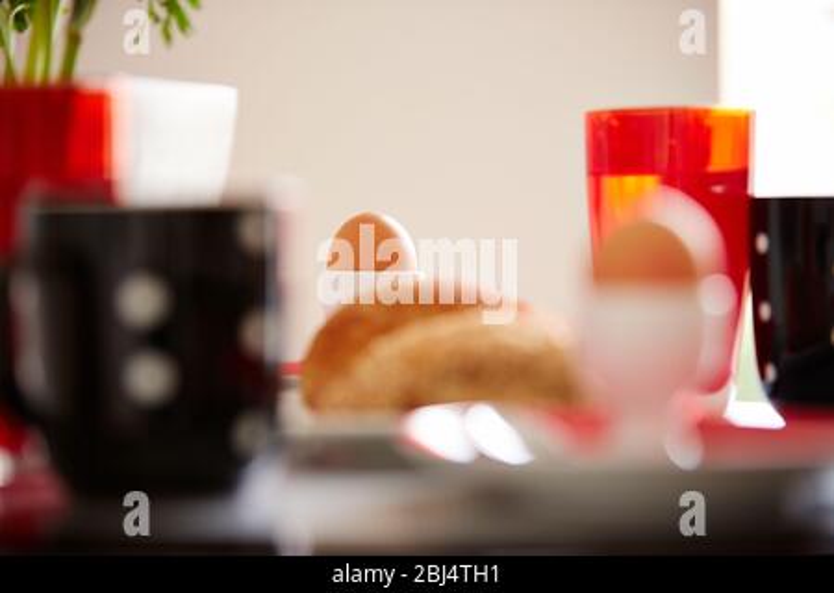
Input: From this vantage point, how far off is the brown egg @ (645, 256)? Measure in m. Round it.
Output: 0.74
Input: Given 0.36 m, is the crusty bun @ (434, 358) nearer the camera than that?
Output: Nope
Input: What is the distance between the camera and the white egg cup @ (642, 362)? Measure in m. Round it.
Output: 0.75
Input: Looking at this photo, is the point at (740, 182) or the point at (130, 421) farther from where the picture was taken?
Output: point at (740, 182)
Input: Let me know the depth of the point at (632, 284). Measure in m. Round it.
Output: 0.74
